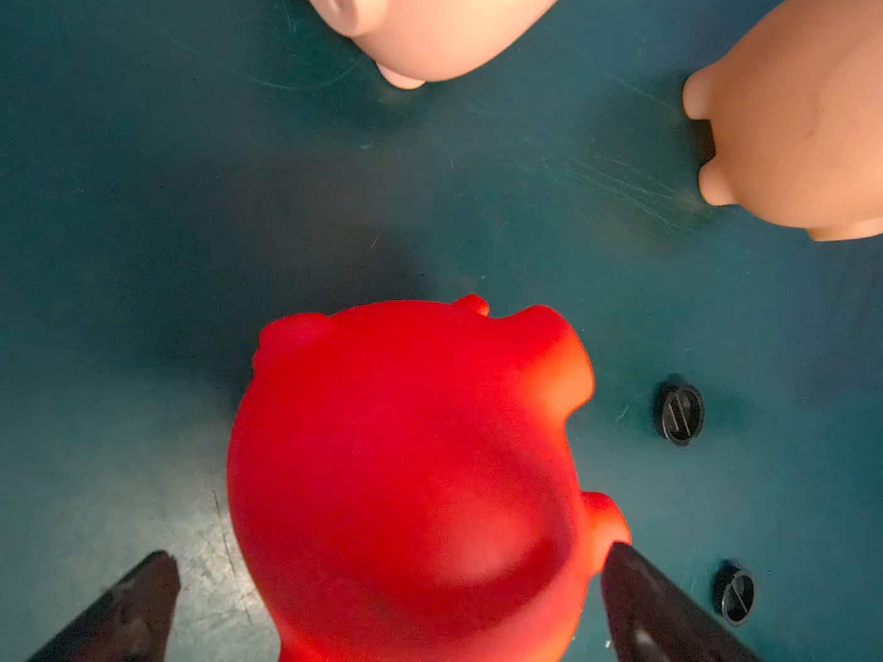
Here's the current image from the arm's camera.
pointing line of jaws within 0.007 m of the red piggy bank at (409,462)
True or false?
false

